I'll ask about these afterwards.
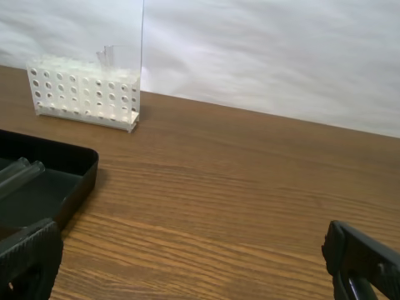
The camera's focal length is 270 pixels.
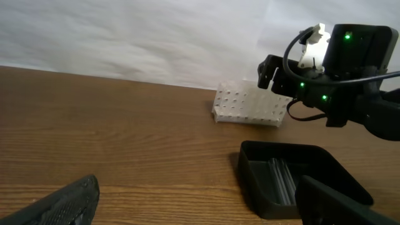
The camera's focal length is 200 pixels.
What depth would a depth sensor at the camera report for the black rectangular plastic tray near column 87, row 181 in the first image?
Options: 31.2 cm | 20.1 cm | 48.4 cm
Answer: 31.2 cm
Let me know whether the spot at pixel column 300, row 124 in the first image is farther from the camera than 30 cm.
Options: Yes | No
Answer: Yes
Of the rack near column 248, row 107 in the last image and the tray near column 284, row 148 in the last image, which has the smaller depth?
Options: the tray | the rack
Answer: the tray
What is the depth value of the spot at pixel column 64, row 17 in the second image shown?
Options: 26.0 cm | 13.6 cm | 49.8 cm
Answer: 49.8 cm
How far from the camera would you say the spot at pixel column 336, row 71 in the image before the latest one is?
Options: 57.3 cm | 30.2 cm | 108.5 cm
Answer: 57.3 cm
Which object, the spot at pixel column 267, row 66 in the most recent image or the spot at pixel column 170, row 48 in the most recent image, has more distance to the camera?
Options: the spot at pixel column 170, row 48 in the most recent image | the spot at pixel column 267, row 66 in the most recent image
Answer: the spot at pixel column 170, row 48 in the most recent image
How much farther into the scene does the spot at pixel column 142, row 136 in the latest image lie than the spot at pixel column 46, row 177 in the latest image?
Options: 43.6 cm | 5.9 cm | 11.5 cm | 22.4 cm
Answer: 11.5 cm
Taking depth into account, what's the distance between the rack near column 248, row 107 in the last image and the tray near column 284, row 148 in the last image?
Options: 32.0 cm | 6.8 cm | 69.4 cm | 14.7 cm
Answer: 14.7 cm
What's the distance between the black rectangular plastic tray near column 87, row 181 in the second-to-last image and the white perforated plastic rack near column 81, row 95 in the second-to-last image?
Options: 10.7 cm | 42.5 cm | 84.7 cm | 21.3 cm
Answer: 21.3 cm
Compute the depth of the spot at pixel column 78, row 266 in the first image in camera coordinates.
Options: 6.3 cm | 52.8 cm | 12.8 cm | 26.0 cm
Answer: 26.0 cm
